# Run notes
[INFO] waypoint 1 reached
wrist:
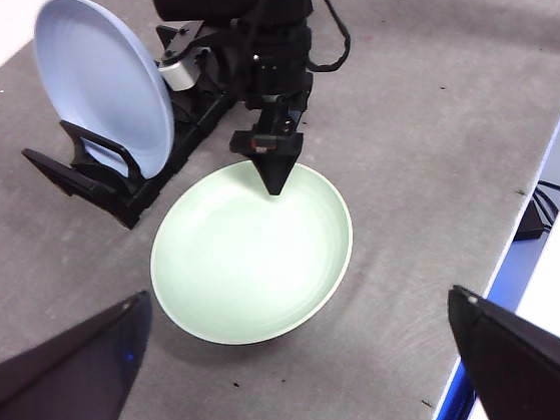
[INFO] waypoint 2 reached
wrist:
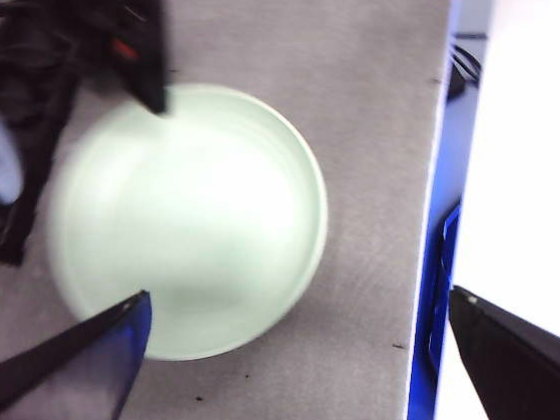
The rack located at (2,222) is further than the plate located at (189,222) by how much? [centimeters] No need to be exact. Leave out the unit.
7
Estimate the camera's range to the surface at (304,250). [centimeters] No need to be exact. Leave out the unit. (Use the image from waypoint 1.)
45
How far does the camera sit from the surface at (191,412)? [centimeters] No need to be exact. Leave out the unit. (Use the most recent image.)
36
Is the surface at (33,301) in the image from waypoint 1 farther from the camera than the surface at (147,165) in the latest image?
Yep
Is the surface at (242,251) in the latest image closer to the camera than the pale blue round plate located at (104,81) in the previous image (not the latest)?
Yep
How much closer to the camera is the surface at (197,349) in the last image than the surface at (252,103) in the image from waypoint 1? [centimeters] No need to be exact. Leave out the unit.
13
